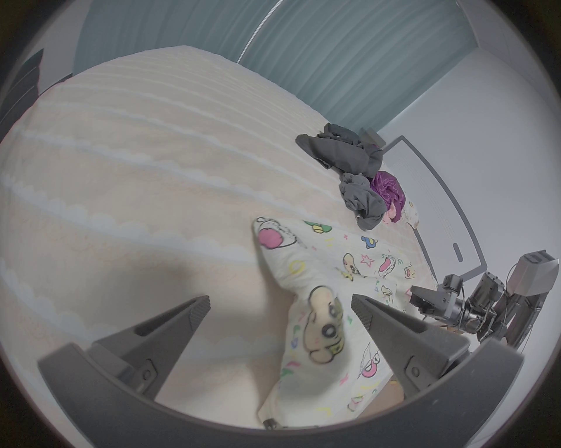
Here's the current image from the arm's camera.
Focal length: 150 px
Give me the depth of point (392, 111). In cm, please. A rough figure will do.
122 cm.

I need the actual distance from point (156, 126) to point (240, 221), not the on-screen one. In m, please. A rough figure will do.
0.17 m.

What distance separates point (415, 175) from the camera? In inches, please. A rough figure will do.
41 in.

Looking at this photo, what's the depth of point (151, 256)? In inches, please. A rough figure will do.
3 in.

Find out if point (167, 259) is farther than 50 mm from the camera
Yes.

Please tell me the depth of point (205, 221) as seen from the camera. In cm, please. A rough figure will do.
13 cm.

